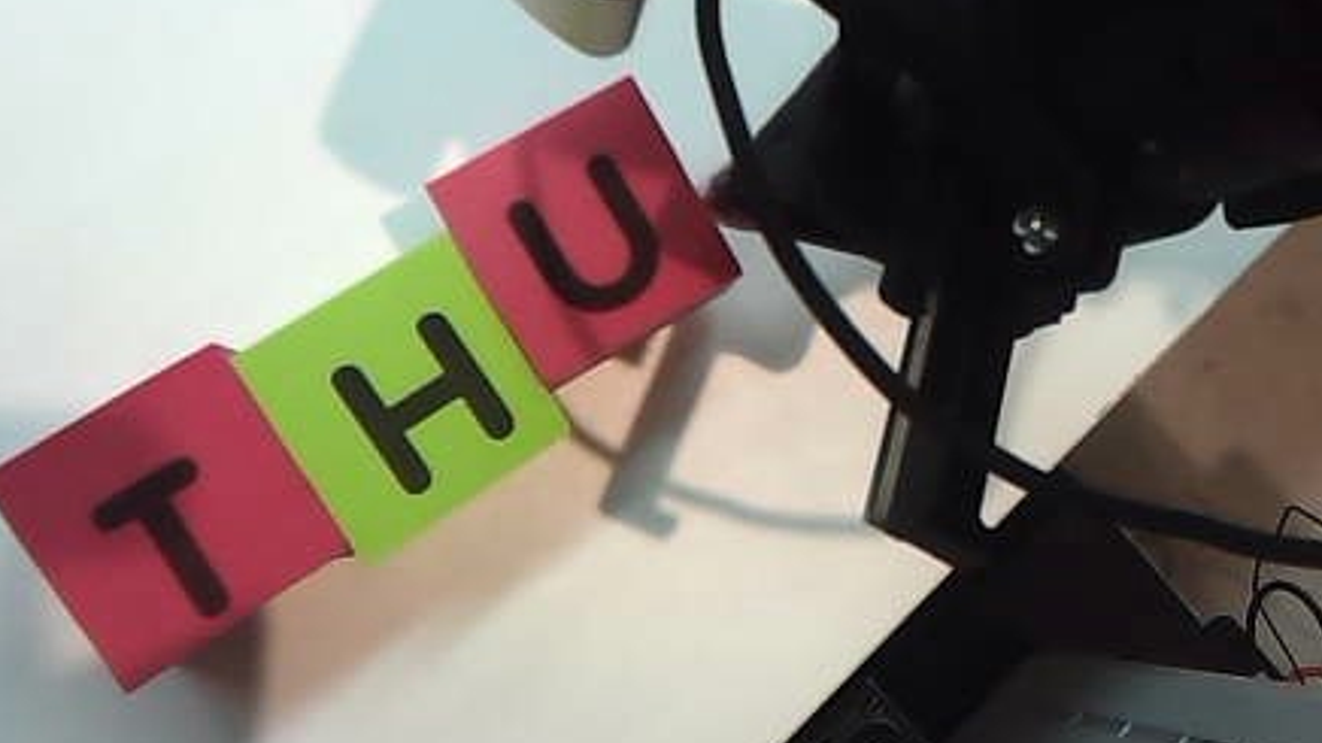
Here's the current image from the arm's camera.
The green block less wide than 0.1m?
Yes

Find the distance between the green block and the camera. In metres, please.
Somewhere near 0.288m.

